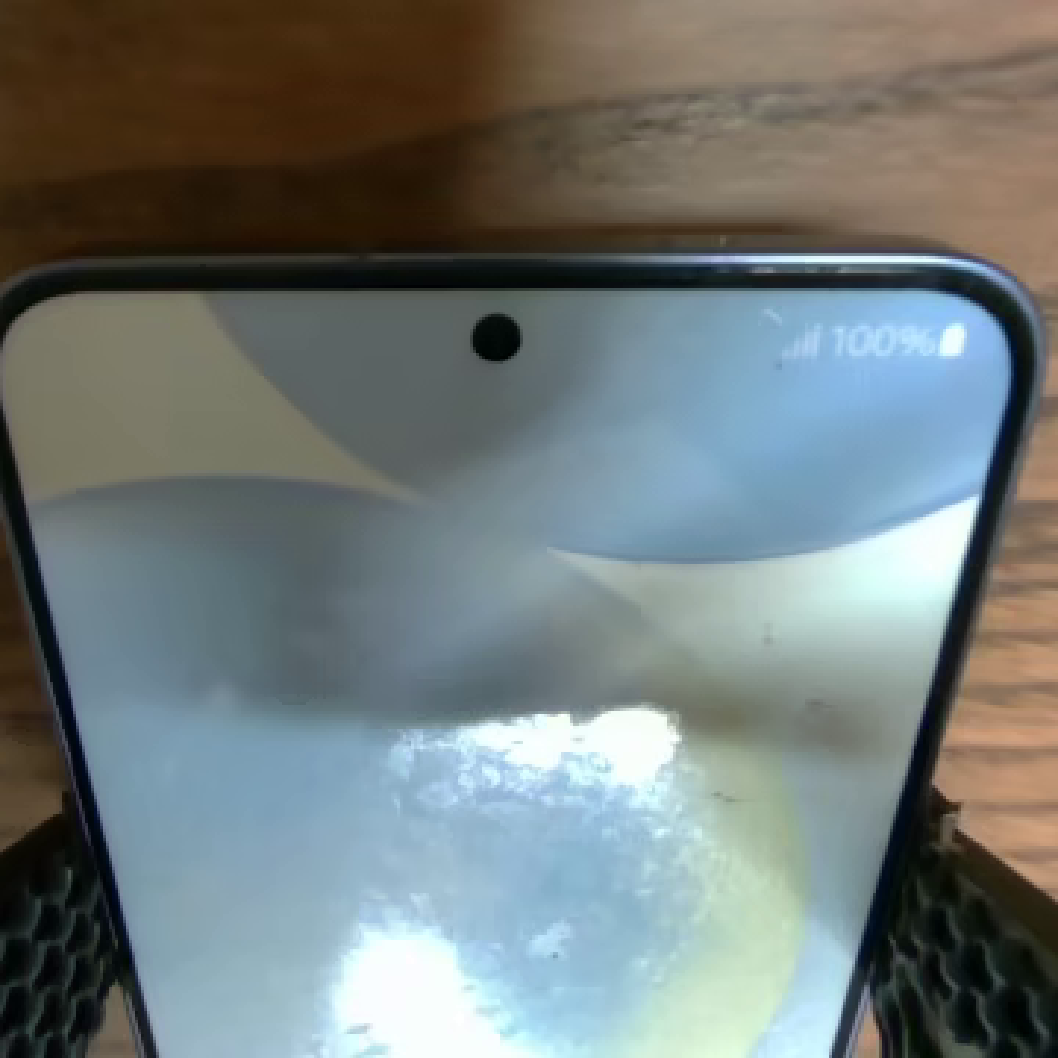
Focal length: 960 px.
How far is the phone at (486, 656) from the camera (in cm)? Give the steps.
Actual span ≈ 7.2 cm
Opposite edges: (42, 662), (962, 651)
Apparent span = √((962 − 42)² + (662 − 651)²) = 920 px
Depth = focal length × actual span ÷ apparent span = 960 × 7.2 ÷ 920 = 7.5 cm
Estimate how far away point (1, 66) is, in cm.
7.1
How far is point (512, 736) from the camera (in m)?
0.079
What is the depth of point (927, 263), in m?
0.062
